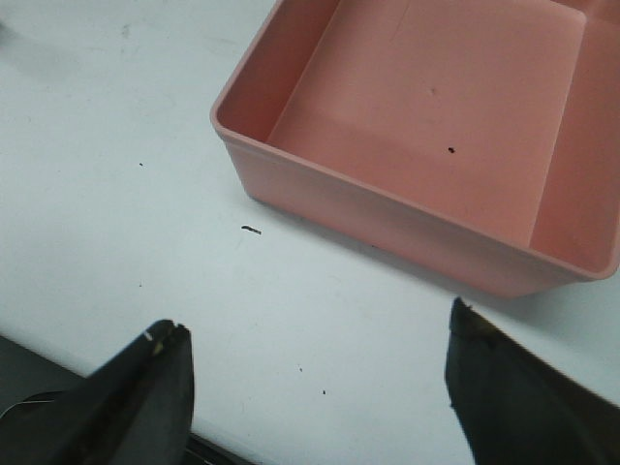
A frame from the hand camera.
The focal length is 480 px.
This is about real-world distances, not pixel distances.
Query: Please estimate how far the spot at column 584, row 160 lies from the spot at column 562, row 356. Roughly is fine.
Result: 138 mm
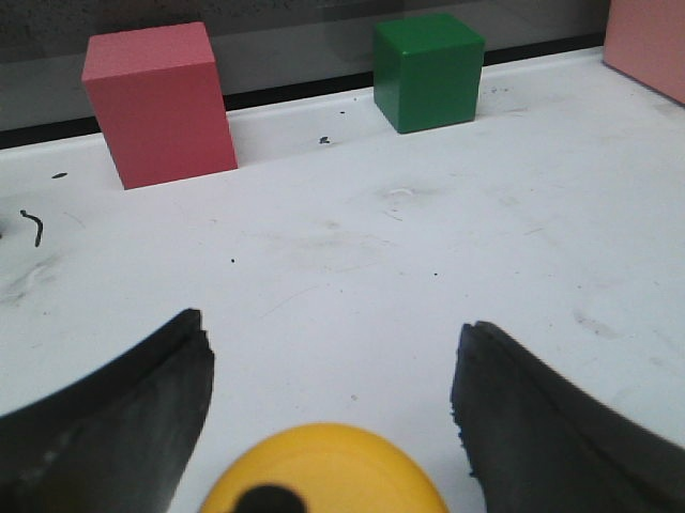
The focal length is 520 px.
Query: Please estimate how far the spot at column 344, row 358 lies from the spot at column 594, row 137. Roughly is fine.
Result: 204 mm
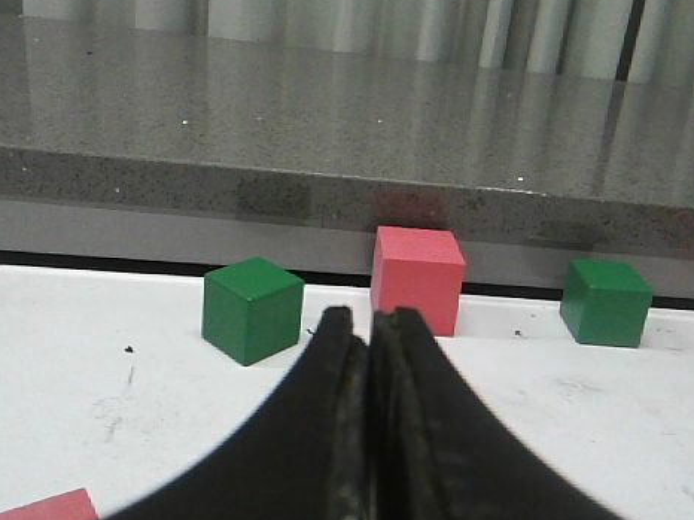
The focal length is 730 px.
Query: Please estimate how far the spot at column 553, row 21 lies from the spot at column 364, row 319. Roughly is fine.
Result: 775 mm
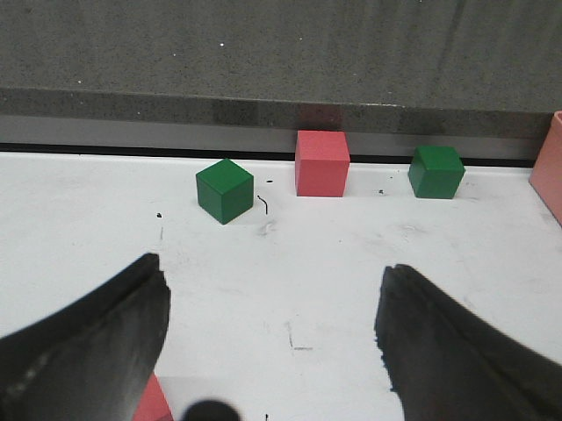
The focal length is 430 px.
Query: Please estimate how far the spot at column 546, row 260 lies from the spot at column 470, row 31. Roughly is fine.
Result: 424 mm
